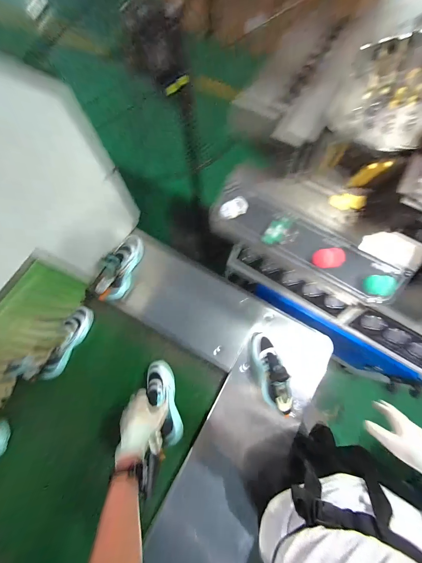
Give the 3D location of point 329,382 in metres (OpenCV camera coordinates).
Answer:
(0.720, 0.614, 1.363)

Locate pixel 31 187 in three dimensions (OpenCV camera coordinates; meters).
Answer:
(-0.418, -0.218, 0.522)

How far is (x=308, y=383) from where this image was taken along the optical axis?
700 millimetres

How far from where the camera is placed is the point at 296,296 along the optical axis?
804 millimetres

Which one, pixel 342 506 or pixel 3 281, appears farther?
pixel 3 281

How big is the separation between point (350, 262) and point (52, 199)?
0.740 metres

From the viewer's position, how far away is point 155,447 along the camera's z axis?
0.540 meters

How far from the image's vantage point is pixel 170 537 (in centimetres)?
56.8

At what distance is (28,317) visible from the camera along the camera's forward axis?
57.0 centimetres

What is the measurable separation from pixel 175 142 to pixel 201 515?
138.1cm

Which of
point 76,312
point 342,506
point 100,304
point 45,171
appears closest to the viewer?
point 342,506

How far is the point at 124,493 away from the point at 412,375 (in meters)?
0.996

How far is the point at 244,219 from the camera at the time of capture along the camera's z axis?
1.679ft

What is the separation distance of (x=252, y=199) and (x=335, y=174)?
204 mm

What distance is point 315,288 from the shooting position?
759mm

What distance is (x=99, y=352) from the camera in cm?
81.3

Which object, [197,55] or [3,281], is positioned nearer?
[3,281]

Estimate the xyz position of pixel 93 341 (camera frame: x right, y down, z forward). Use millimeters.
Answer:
(-418, 211, 795)

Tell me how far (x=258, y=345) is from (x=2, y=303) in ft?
2.093

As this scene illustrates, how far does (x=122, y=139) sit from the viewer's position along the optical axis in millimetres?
905

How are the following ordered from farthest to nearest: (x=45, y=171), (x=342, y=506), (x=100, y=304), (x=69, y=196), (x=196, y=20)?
(x=196, y=20) → (x=100, y=304) → (x=69, y=196) → (x=45, y=171) → (x=342, y=506)

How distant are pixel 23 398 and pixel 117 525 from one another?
478mm

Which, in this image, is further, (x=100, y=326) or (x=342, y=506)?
(x=100, y=326)
